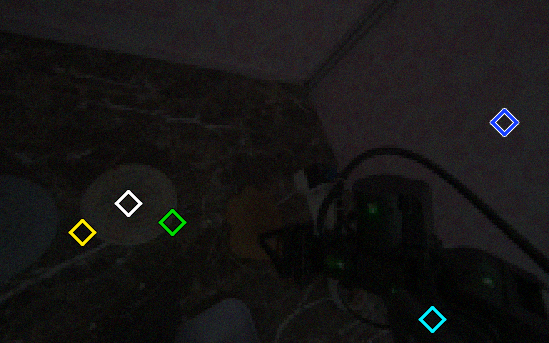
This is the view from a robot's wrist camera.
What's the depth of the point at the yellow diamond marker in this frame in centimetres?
26.6
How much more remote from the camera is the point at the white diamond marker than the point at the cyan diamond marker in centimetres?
22.6
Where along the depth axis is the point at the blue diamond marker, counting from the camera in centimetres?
42.5
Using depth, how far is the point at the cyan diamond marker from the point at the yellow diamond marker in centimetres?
33.9
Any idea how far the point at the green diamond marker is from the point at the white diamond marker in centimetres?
6.0
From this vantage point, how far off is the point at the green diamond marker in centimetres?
32.4
